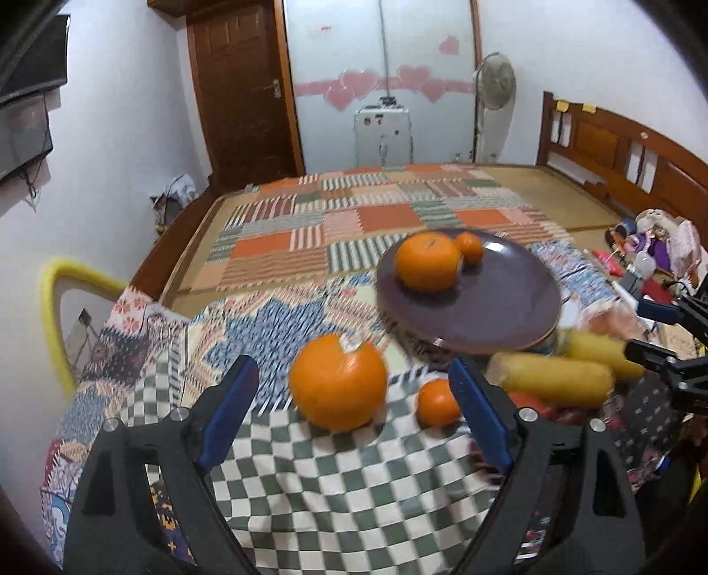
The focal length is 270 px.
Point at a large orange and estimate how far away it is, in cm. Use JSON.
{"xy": [339, 389], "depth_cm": 15.1}
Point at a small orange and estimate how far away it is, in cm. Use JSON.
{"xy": [469, 248], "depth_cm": 27.8}
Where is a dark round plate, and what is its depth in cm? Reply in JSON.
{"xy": [500, 305], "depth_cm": 24.2}
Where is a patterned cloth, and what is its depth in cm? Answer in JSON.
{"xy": [248, 327], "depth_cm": 26.8}
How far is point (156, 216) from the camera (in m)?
1.426
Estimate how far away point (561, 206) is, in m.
0.880
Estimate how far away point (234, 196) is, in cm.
114.4
